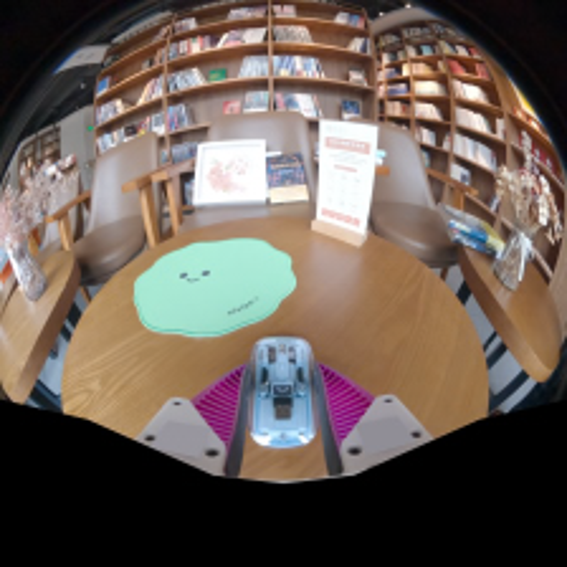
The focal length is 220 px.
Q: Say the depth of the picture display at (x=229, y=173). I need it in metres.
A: ~0.811 metres.
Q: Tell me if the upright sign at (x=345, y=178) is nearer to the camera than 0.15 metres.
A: No.
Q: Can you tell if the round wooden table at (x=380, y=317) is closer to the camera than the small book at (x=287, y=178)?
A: Yes.
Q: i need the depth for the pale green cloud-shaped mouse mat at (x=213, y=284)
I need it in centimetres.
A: ~30.1 centimetres.
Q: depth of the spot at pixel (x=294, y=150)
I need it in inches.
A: ~33.2 inches.
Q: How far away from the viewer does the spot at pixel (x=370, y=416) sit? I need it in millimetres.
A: ~82 millimetres.
